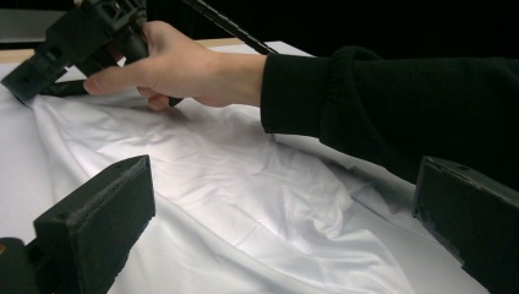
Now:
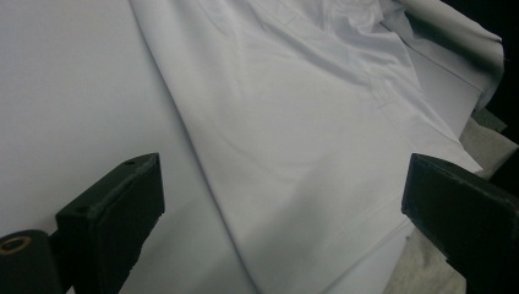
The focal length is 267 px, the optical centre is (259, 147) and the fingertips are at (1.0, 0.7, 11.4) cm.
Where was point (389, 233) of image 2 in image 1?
out of view
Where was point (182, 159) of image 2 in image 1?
out of view
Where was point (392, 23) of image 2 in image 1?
[364, 200]
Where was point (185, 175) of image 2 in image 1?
out of view
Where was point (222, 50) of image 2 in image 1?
out of view
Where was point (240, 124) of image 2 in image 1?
out of view
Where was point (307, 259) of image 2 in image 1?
out of view
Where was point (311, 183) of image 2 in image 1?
out of view
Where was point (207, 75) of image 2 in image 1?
out of view
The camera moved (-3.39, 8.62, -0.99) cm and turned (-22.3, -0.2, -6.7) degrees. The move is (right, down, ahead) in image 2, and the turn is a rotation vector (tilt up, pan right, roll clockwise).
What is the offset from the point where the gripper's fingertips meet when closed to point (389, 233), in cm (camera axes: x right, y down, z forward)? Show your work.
Match in image 1: out of view, so can't triangulate
Estimated depth ≈ 14.5 cm
Right of the camera = (x - centre x) * depth / focal length = (389 - 259) * 14.5 / 267 = 7.1 cm
Down from the camera = (y - centre y) * depth / focal length = (233 - 147) * 14.5 / 267 = 4.7 cm
From the fingertips = (right, down, depth) - fingertips = (7.1, 4.7, 14.5) - (1.0, 0.7, 11.4) = (6.1, 4.0, 3.1) cm
Between the fingers? no
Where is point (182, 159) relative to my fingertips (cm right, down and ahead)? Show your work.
Match in image 1: out of view, so can't triangulate
Estimated depth ≈ 12.7 cm
Right of the camera = (x - centre x) * depth / focal length = (182 - 259) * 12.7 / 267 = -3.7 cm
Down from the camera = (y - centre y) * depth / focal length = (159 - 147) * 12.7 / 267 = 0.6 cm
From the fingertips = (right, down, depth) - fingertips = (-3.7, 0.6, 12.7) - (1.0, 0.7, 11.4) = (-4.7, -0.1, 1.3) cm
Between the fingers? maybe
